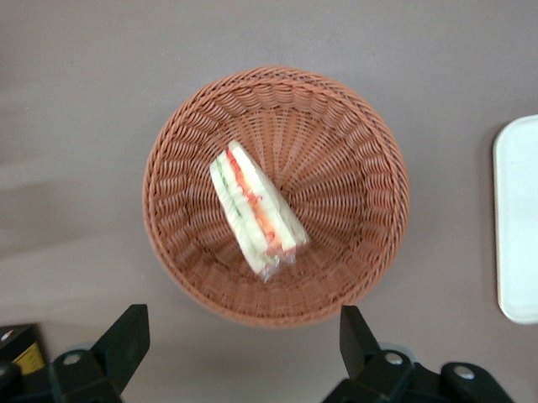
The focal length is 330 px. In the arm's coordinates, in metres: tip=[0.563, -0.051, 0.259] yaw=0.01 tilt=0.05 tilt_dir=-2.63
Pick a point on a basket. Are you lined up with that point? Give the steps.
Basket: at (345, 185)
Going straight down, the gripper lands at: (264, 234)
Error right in the image ≈ 0.090 m
Error up in the image ≈ 0.032 m
Image right, in the arm's axes = (cos(yaw), sin(yaw)) = (cos(0.01), sin(0.01)) = (1.000, 0.010)
Image up, in the arm's axes = (-sin(yaw), cos(yaw)) = (-0.010, 1.000)
Move = error right × image right + error up × image up = 0.090 × (1.000, 0.010) + 0.032 × (-0.010, 1.000) = (0.090, 0.033) m
Goal = tip + move = (0.563, -0.051) + (0.090, 0.033) = (0.653, -0.018) m
Length of the move = √(0.090² + 0.033²) = 0.096 m
Lined up (within 0.02 m)? 0.096 ≥ 0.02, so no
